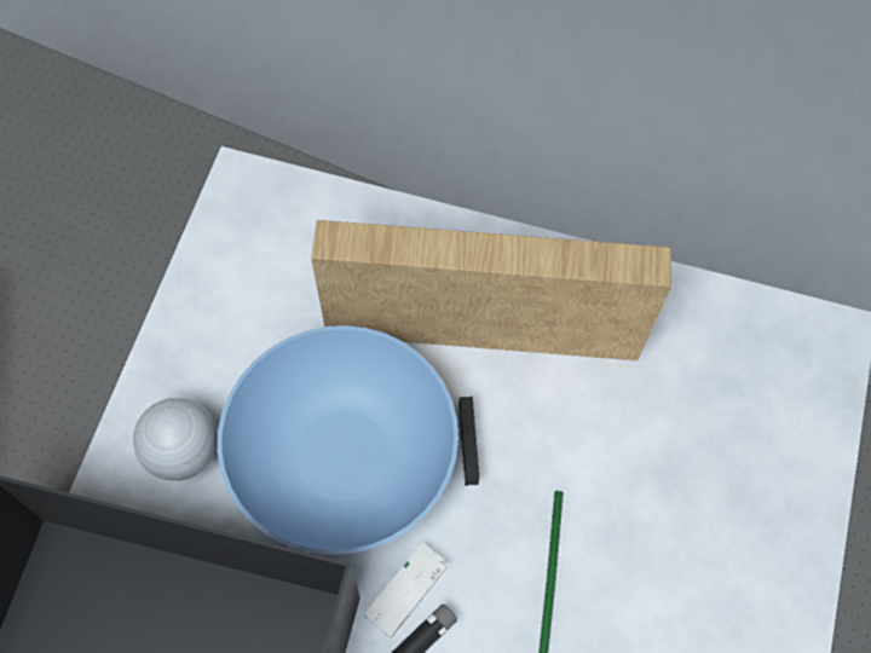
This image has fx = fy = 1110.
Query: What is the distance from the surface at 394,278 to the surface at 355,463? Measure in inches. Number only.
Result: 5.6
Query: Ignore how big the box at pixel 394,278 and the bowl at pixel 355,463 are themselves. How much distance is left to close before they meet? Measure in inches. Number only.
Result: 0.5
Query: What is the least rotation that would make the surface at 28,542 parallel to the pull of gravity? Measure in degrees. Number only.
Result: 1
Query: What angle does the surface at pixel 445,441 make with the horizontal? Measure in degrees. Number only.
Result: 64
